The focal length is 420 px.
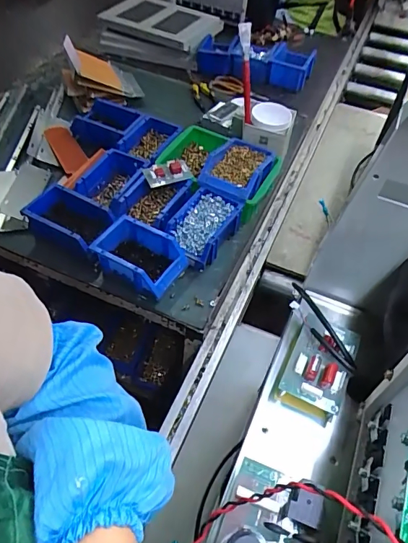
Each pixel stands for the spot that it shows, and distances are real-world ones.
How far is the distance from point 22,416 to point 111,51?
122.6 centimetres

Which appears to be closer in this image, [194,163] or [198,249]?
[198,249]

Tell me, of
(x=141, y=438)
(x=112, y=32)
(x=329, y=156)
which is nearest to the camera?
(x=141, y=438)

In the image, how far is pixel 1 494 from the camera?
216 mm

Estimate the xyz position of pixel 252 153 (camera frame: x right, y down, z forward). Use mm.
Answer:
(107, -260, 930)

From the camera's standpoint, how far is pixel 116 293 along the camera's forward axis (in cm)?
77.8

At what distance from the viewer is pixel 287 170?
39.60 inches

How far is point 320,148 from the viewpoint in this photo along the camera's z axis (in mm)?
1118

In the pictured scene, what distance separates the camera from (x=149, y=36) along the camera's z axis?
1.15 meters

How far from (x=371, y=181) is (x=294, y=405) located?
0.22 m

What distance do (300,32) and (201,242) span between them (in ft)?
3.34

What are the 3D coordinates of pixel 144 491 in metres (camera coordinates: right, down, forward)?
(-0.037, 0.136, 0.256)

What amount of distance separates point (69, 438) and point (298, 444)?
0.25 meters

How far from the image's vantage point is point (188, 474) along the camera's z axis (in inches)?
24.45

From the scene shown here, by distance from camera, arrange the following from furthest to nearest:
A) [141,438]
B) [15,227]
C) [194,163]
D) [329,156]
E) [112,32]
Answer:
[112,32] → [329,156] → [194,163] → [15,227] → [141,438]

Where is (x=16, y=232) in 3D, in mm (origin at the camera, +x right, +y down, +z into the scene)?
(-372, -77, 843)

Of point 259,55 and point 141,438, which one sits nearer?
point 141,438

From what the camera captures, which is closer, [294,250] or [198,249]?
[198,249]

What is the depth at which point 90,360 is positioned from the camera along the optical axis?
1.060 feet

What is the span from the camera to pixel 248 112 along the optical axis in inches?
35.29

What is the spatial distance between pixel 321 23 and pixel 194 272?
1264mm

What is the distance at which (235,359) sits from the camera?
725 millimetres

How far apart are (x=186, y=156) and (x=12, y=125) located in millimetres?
445
